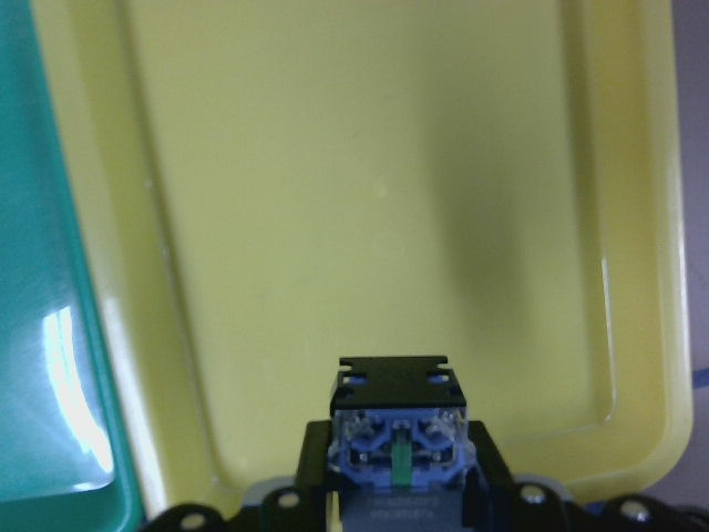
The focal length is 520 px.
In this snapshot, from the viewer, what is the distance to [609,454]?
25.9 centimetres

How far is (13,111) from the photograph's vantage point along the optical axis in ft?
0.808

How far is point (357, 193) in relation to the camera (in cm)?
25.3

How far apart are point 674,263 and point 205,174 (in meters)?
0.224

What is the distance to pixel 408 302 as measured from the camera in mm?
261

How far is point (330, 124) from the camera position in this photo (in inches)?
9.77

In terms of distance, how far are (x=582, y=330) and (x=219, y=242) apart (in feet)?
0.625

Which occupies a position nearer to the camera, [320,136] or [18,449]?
[320,136]

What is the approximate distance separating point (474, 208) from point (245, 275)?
0.390ft

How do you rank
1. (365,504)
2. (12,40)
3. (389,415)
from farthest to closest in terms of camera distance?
(12,40), (389,415), (365,504)

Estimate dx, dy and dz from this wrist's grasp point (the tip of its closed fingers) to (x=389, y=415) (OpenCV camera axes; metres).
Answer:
(-0.003, -0.019, -0.028)

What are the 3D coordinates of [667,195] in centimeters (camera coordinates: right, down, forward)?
(14.1, -3.2, 23.4)

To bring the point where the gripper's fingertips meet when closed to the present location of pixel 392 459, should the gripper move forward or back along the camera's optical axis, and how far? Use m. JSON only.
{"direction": "back", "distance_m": 0.031}

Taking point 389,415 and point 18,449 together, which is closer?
point 389,415

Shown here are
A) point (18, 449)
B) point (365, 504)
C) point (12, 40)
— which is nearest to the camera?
point (365, 504)

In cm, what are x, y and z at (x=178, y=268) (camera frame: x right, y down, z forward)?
(-8.8, 0.1, 25.4)

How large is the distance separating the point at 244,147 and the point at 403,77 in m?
0.084

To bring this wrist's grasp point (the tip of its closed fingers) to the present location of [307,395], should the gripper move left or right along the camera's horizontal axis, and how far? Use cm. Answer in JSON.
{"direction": "left", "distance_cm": 3.7}

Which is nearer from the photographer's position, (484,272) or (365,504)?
(365,504)

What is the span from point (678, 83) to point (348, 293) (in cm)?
18.8

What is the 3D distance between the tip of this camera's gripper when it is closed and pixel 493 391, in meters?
0.124

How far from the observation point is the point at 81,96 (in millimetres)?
221

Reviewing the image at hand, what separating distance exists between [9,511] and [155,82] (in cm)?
23.7

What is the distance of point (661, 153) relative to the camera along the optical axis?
0.232 m

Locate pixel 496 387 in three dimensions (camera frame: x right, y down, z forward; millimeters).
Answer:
(73, 63, 269)

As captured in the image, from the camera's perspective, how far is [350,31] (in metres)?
0.242

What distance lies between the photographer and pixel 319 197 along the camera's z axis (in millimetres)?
253
